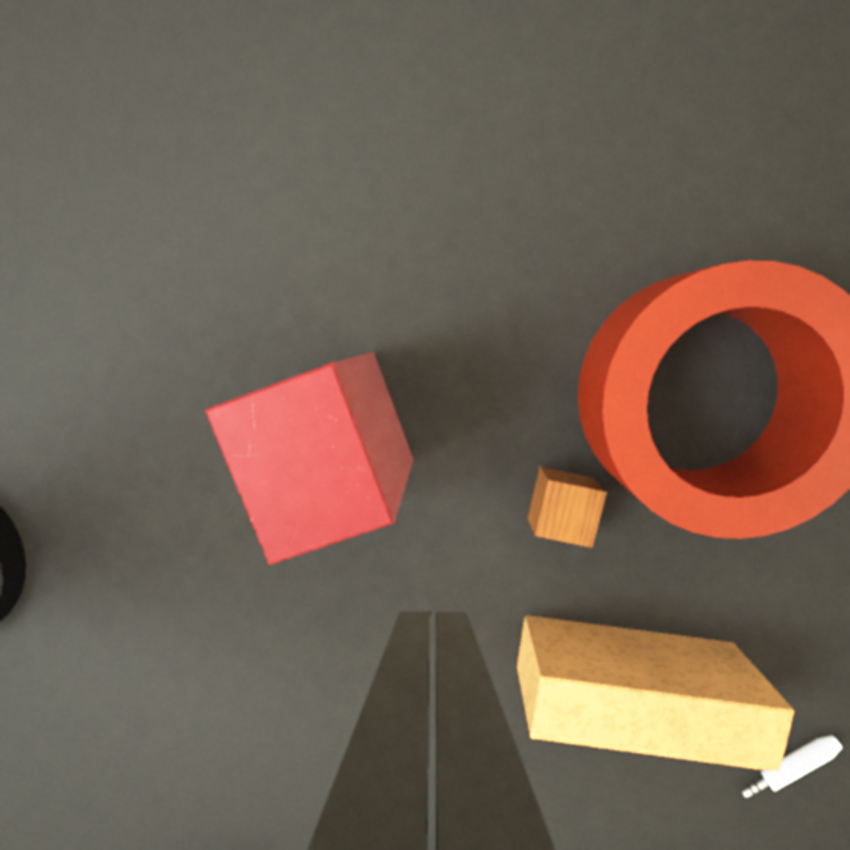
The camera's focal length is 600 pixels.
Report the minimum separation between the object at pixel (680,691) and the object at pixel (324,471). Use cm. 10 cm.
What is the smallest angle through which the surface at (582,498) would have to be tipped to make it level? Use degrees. 0 degrees.
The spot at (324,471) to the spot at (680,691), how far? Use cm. 18 cm.
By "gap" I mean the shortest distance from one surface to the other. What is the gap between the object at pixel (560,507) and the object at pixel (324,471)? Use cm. 6 cm.
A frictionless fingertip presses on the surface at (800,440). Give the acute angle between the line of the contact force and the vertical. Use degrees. 90 degrees.
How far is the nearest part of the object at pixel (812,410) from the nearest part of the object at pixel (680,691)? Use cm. 7 cm.
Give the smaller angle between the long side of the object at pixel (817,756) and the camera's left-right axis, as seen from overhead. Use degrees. 36 degrees.
